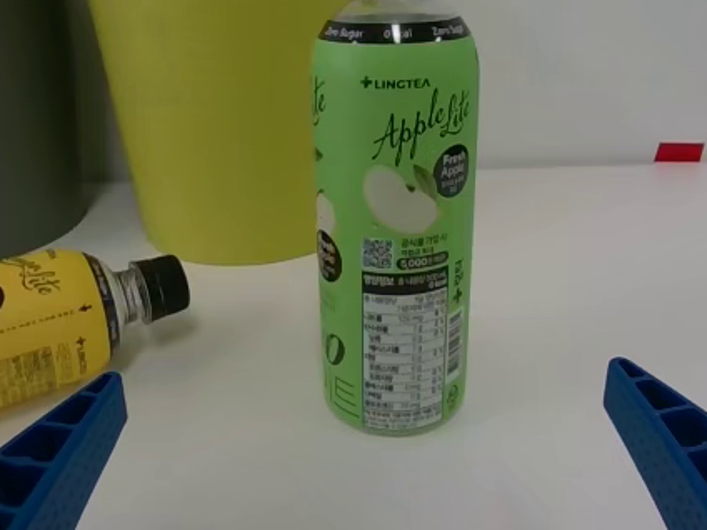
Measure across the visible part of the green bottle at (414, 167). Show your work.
Physical size: about 5.9 cm
Edge pixels: (315, 167), (474, 167)
Apparent size = 474 - 315 = 159 px
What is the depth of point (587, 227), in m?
0.476
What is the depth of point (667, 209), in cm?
50.5
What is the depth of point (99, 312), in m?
0.291
